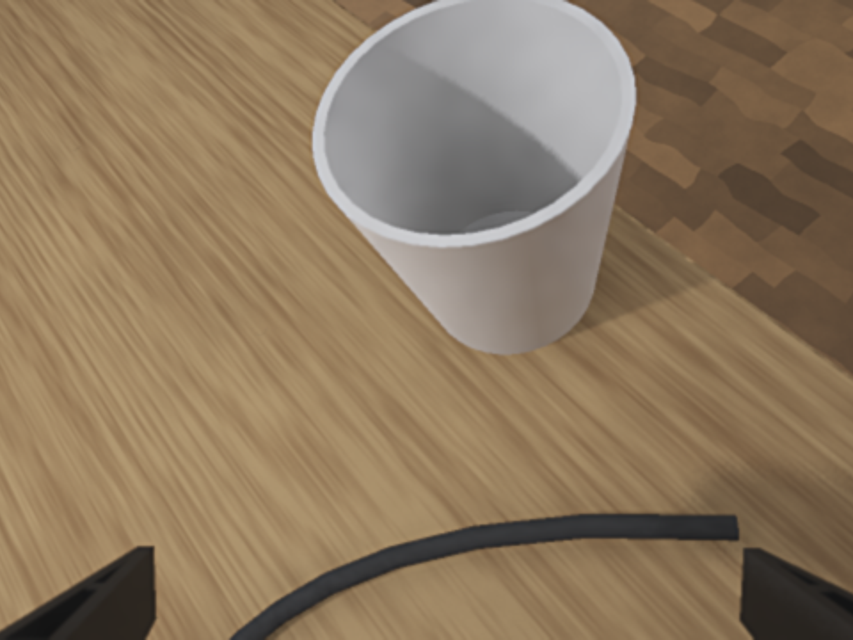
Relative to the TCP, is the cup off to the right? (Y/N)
Y.
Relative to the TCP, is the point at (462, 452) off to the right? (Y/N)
Y.
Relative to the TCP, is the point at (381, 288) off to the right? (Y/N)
N.
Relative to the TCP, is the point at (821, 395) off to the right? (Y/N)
Y.
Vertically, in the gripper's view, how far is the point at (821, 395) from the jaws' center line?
Estimate: 1.7 centimeters up.
